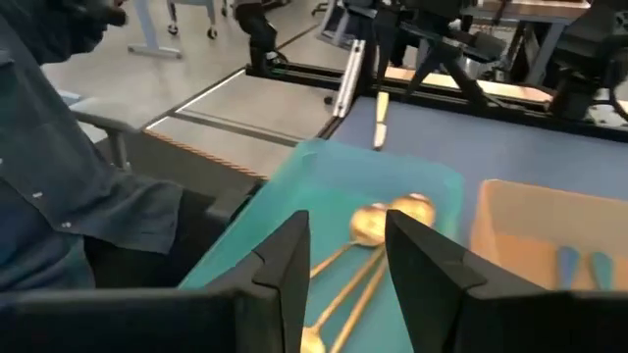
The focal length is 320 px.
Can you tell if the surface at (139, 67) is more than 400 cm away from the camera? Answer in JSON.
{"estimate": false}
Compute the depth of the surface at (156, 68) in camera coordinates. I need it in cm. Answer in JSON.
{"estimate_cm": 277.9}
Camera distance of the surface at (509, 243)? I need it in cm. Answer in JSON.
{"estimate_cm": 34.5}
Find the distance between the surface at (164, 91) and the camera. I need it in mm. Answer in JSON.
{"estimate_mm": 2387}
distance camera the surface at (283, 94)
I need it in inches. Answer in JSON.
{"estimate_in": 95.8}
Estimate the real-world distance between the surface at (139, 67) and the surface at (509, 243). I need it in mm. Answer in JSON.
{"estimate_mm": 3187}
